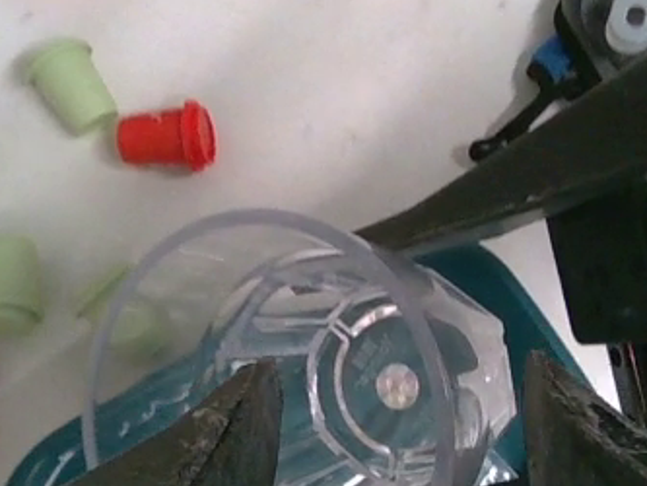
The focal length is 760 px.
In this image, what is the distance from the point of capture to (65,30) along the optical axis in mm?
421

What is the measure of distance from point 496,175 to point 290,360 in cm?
6.8

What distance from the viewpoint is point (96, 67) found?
415 mm

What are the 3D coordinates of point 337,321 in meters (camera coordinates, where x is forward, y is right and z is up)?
(0.189, 0.004, -0.020)

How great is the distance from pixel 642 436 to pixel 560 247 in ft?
0.409

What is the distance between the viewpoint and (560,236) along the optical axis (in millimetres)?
219

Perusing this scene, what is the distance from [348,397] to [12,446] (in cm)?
23.4

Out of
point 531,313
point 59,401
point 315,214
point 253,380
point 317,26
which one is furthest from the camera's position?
point 317,26

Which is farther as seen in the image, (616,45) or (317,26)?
(317,26)

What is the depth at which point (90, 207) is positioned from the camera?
39.3 centimetres

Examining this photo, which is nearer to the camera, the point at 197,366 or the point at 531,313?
the point at 197,366

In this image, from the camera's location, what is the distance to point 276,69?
0.421m

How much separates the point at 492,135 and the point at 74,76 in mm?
218

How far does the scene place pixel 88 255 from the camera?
0.386 m

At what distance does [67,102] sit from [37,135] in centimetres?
3.1

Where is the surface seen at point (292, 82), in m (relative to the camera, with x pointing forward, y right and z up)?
(0.420, -0.017, 0.087)

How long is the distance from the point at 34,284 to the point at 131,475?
29.2 cm

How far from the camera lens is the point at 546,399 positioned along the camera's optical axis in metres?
0.124

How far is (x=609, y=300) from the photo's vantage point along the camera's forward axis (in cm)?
20.0

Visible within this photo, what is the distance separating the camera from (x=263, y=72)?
0.420m

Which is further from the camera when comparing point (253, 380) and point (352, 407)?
point (352, 407)

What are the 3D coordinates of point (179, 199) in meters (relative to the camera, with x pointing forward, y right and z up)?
(0.398, -0.074, 0.022)

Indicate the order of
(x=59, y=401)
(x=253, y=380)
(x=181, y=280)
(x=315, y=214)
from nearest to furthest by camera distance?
(x=253, y=380)
(x=181, y=280)
(x=59, y=401)
(x=315, y=214)
